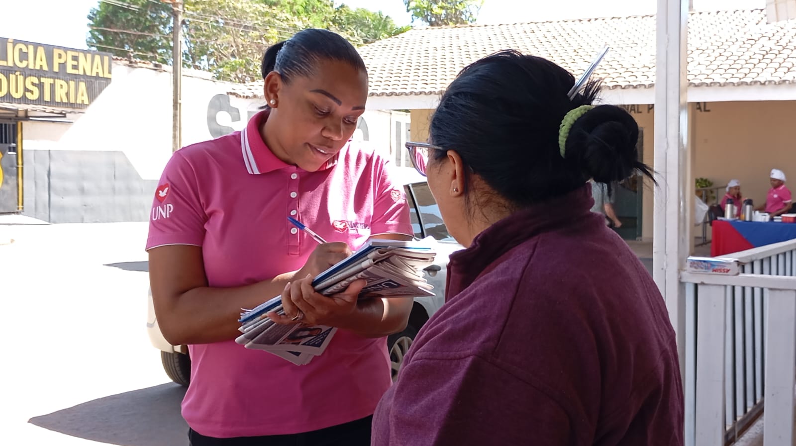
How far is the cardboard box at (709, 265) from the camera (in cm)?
368.8
